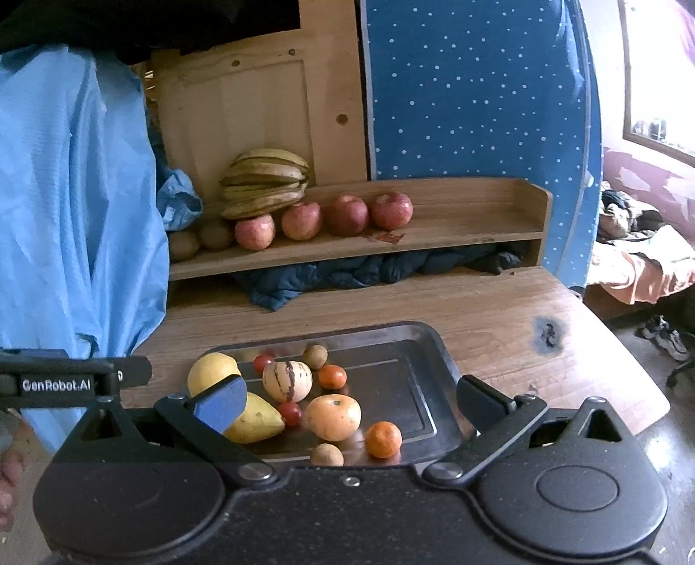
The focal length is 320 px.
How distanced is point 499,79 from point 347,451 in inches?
23.19

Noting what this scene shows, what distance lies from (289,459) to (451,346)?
0.745 ft

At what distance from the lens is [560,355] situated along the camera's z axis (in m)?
0.340

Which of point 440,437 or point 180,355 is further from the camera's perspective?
point 180,355

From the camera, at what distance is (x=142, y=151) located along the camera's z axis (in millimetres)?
409

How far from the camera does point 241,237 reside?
45.9 cm

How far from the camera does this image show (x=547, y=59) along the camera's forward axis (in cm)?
37.4

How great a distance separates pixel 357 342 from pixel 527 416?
0.322 meters

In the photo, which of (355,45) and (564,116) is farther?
(564,116)

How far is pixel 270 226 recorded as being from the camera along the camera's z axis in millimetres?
471

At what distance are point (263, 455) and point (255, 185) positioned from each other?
14.71 inches

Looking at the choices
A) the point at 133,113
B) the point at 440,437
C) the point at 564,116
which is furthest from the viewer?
the point at 564,116

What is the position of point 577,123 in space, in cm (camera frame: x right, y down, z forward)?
(42.0, -32.6, 43.2)

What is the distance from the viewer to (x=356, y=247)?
1.557 feet

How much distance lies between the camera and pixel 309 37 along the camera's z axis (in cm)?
38.1

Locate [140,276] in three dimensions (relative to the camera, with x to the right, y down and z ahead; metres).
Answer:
(-0.294, -0.032, 0.384)

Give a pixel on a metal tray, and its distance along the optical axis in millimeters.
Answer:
(439, 347), 361 millimeters

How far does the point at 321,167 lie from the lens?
1.668 feet
